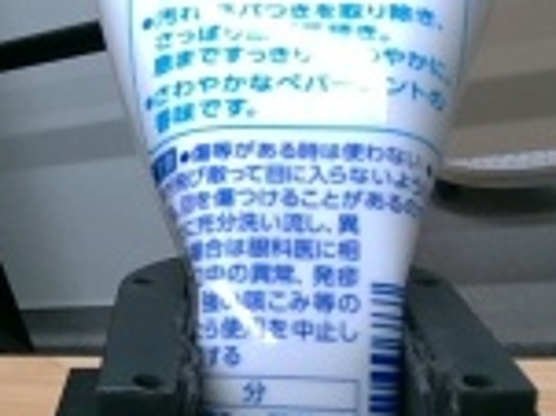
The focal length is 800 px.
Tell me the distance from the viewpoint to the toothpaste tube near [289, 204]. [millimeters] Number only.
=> 91
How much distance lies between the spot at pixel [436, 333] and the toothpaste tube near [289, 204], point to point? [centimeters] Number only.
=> 2.1
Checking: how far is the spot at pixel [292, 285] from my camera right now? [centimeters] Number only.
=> 8.8
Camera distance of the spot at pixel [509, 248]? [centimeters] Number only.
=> 170.4
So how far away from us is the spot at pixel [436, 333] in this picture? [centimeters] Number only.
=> 8.6
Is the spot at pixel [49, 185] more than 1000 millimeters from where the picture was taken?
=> yes
